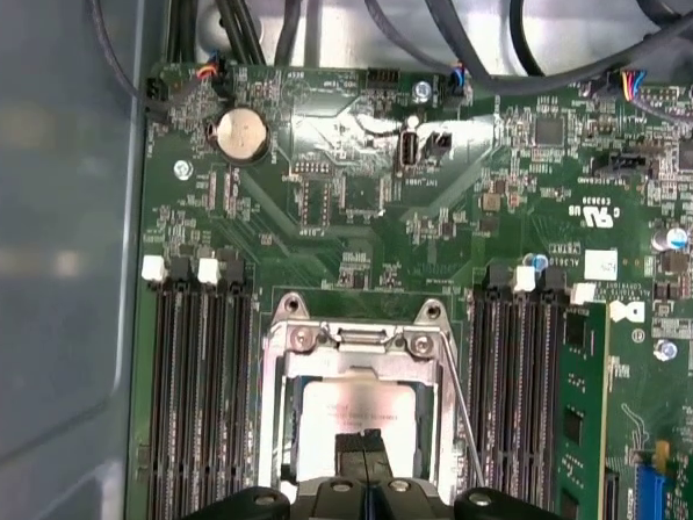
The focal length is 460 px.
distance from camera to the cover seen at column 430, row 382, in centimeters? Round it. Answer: 18cm
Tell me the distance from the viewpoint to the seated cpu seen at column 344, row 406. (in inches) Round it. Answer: 7in
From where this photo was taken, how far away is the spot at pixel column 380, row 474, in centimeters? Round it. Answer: 12cm
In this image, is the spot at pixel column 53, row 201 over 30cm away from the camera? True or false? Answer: False
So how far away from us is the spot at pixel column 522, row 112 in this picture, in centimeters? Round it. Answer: 19cm
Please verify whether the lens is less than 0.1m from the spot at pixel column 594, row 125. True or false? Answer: False
